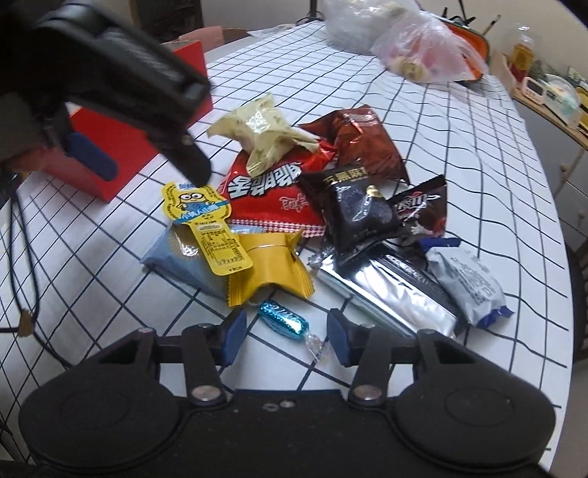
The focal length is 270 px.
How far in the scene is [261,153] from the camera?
19.5 centimetres

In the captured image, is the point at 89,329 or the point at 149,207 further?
the point at 149,207

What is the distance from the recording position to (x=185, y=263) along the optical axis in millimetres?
180

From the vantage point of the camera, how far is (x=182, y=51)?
240mm

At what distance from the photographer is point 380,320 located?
0.538 feet

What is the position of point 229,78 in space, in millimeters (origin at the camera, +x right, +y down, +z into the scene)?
(-107, -310, 415)

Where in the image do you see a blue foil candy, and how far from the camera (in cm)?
(283, 318), 16.2 cm

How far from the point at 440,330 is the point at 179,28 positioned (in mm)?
3798

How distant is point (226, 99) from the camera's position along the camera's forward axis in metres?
0.361

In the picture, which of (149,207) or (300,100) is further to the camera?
(300,100)

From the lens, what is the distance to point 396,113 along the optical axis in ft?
1.070

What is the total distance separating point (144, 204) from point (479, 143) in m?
0.431

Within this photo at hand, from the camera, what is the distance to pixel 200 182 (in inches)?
5.48

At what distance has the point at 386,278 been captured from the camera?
0.543 feet

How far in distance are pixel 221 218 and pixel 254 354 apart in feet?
0.319

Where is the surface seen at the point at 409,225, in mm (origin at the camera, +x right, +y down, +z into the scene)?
(85, -18, 179)

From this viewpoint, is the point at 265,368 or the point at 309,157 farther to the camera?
the point at 309,157
